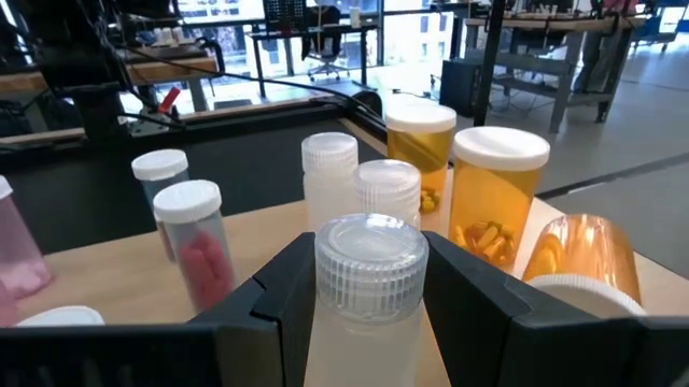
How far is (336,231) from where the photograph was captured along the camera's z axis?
0.103 metres

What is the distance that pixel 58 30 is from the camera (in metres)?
0.330

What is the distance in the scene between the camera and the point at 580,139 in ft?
8.207

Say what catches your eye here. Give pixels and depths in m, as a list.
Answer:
- white bottle [366,296]: 0.092 m

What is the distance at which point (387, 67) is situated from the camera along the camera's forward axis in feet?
12.854

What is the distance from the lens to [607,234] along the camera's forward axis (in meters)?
0.149

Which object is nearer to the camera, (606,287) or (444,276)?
(444,276)

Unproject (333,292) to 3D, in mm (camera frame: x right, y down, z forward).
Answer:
(-2, 27, 95)

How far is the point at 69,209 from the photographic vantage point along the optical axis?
35.8cm

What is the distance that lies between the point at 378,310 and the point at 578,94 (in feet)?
10.850

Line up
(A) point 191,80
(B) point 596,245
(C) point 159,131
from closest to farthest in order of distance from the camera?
(B) point 596,245 → (C) point 159,131 → (A) point 191,80

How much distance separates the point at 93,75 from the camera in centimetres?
45.1

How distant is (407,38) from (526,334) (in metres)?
4.140

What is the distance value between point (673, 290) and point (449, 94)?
3.120m

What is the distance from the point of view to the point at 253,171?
410 mm

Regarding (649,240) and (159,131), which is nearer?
(159,131)

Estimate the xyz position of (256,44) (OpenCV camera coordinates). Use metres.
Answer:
(-0.842, -1.472, 3.468)

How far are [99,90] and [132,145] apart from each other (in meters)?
0.081
